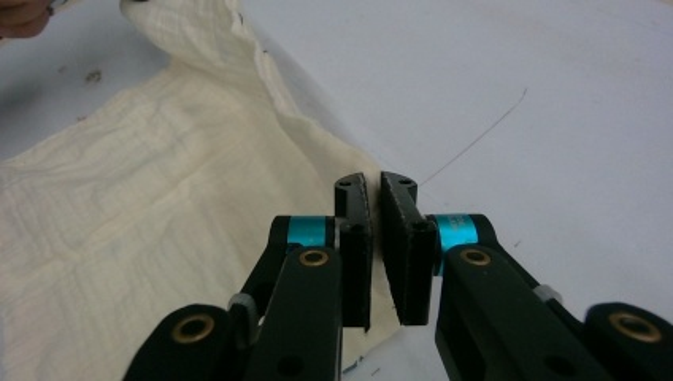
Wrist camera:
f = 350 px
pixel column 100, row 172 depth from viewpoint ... 0.250 meters.
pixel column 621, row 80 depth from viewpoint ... 0.196 meters.
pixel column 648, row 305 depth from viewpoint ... 0.139 meters.
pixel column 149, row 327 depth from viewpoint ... 0.180 meters.
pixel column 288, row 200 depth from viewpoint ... 0.202 meters.
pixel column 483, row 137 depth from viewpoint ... 0.196 meters.
